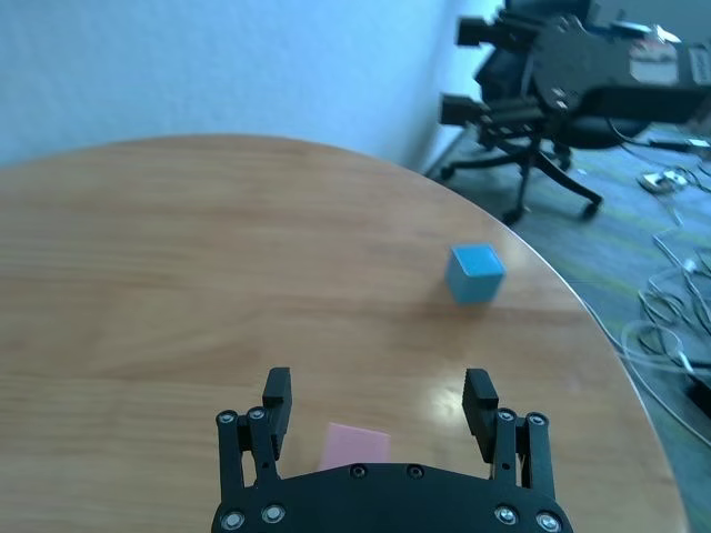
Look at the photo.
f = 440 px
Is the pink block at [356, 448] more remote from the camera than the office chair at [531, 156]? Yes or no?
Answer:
No.
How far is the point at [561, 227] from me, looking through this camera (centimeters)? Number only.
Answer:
168.1
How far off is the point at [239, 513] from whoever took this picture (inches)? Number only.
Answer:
3.8
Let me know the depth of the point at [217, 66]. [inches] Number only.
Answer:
23.7
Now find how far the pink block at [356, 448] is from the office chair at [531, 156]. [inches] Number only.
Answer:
67.9
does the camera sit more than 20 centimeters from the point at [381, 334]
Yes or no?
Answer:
Yes.
